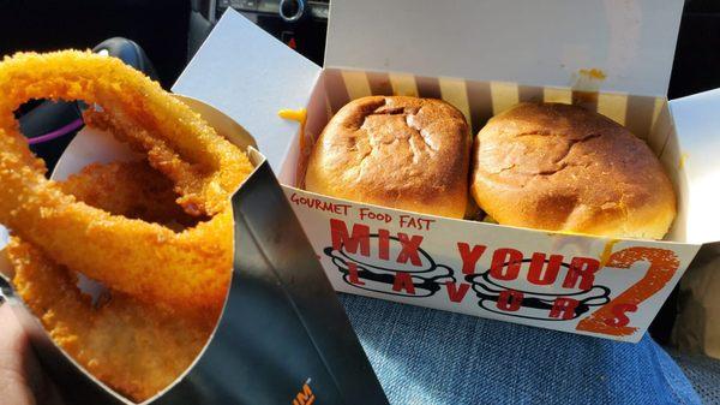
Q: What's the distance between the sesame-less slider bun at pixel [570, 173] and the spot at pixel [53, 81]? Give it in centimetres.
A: It comes to 19.8 centimetres.
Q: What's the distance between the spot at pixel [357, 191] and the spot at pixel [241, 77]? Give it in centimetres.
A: It comes to 7.6 centimetres.
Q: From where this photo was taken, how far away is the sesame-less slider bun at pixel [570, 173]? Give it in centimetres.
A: Somewhere near 36.5 centimetres.
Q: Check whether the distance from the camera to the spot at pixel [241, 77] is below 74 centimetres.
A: yes
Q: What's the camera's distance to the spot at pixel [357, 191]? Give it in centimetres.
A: Maybe 36.7 centimetres.
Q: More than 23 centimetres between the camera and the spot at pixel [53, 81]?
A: yes
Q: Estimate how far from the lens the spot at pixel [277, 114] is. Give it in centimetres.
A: It's about 39.2 centimetres away.
